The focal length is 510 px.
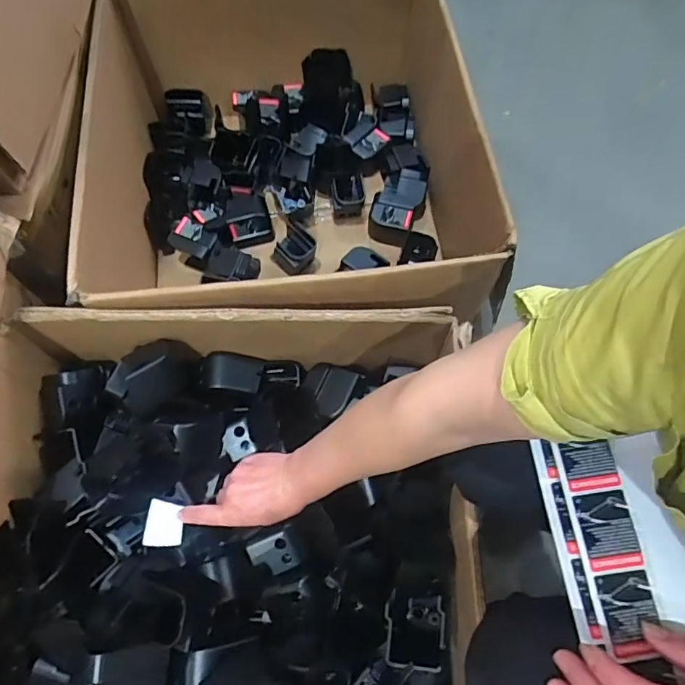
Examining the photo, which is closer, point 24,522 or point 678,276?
point 678,276

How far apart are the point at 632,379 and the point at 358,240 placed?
29.43 inches

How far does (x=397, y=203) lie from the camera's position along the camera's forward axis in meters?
0.914

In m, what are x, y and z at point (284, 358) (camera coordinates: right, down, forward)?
(-0.079, 0.022, 0.705)

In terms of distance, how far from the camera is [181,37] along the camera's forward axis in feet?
3.218

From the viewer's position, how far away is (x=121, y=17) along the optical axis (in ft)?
2.776

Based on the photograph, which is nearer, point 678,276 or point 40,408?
point 678,276

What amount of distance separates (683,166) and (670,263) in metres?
1.450

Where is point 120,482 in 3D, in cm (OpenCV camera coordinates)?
(-25.5, 16.1, 58.9)

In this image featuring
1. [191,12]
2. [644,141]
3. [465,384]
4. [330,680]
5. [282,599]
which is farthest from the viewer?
[644,141]

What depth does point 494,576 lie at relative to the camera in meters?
0.773

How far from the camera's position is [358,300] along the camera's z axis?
2.151ft

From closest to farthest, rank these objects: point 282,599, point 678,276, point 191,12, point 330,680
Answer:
point 678,276 → point 330,680 → point 282,599 → point 191,12

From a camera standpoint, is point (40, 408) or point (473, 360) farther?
point (40, 408)

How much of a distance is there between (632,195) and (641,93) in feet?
0.849

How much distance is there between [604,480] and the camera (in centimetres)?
35.9

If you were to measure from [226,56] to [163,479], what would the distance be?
0.892 m

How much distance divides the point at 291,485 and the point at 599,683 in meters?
0.274

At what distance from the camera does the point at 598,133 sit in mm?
1254

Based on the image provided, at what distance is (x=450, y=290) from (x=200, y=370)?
34.8 centimetres

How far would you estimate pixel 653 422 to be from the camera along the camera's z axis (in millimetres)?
259

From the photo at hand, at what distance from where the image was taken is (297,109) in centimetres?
100.4

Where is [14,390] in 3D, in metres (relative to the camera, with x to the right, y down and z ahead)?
(-0.387, 0.057, 0.605)
